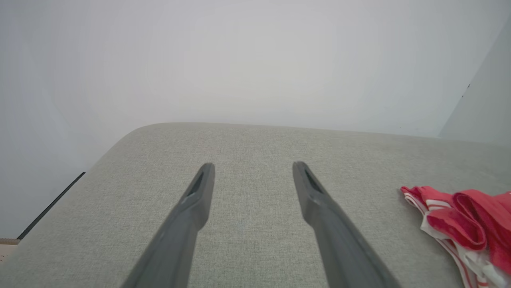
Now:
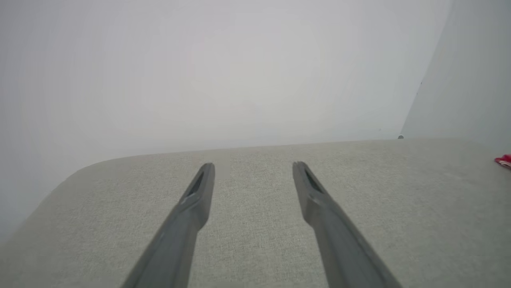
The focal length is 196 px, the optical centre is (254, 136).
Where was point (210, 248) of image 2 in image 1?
[261, 195]
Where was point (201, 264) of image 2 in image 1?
[253, 205]
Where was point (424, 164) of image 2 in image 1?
[460, 161]
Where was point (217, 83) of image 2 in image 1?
[263, 65]
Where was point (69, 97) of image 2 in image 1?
[132, 64]
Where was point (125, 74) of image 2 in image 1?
[183, 48]
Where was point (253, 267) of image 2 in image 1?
[297, 214]
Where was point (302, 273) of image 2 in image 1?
hidden
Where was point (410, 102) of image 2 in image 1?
[453, 104]
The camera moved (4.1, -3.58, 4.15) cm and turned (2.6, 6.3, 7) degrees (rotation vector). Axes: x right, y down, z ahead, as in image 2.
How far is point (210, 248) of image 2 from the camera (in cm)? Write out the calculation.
In image 1: (261, 195)
Lens distortion: small
With the camera's turn undone = (261, 195) rotated by (-2.6, -6.3, -7) degrees = (247, 205)
Shift in y = 205 - 248 = -43 px
Pixels from centre = 205 - 136 = 69 px
Depth = (focal length * move down - pixels from centre * move ahead) / shift = (196 * (-3.58) - 69 * 4.15) / (-43) = (-701.68 - 286.35) / (-43) = -988.03 / (-43) = 23.0 cm
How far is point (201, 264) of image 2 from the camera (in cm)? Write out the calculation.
In image 1: (253, 205)
Lens distortion: small
With the camera's turn undone = (253, 205) rotated by (-2.6, -6.3, -7) degrees = (240, 216)
Shift in y = 216 - 264 = -48 px
Pixels from centre = 216 - 136 = 80 px
Depth = (focal length * move down - pixels from centre * move ahead) / shift = (196 * (-3.58) - 80 * 4.15) / (-48) = (-701.68 - 332) / (-48) = -1033.68 / (-48) = 21.5 cm
